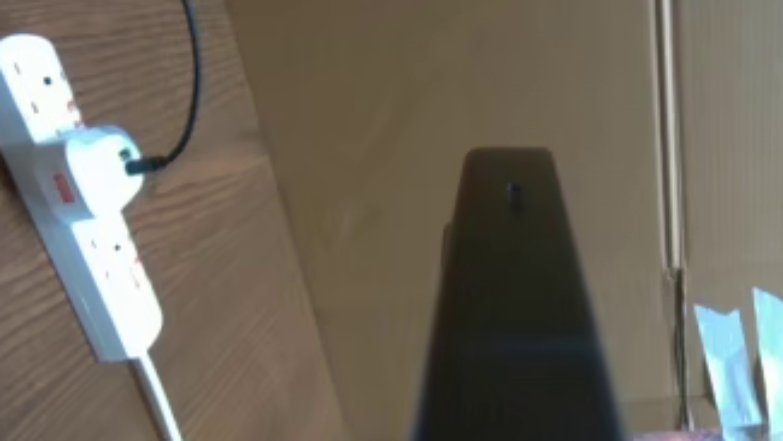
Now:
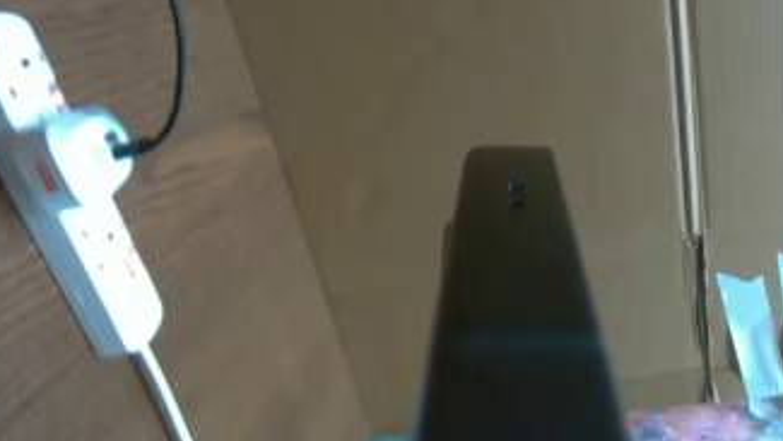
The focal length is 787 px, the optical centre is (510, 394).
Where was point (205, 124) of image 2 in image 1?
[209, 143]
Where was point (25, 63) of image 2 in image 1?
[47, 82]
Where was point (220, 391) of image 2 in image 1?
[212, 400]
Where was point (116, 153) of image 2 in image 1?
[129, 169]
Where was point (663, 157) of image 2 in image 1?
[646, 193]
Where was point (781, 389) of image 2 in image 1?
[754, 419]
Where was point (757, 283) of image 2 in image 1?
[733, 316]
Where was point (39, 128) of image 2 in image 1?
[58, 143]
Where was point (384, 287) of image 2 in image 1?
[373, 307]
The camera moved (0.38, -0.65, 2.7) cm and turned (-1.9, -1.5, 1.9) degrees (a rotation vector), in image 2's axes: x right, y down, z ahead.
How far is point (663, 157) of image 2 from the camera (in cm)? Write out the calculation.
Same point in image 1: (646, 193)
Lens distortion: small
With the camera's turn undone = (646, 193) rotated by (1.9, 1.5, -1.9) degrees = (661, 159)
Parallax in x = 661 − 663 = -2 px, too small to triangulate
Estimated depth ≈ 82.9 cm
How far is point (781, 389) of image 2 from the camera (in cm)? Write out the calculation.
Same point in image 1: (754, 419)
Lens distortion: small
With the camera's turn undone = (754, 419) rotated by (1.9, 1.5, -1.9) degrees = (777, 384)
Parallax in y = 384 − 389 = -5 px, too small to triangulate
Estimated depth ≈ 96.9 cm
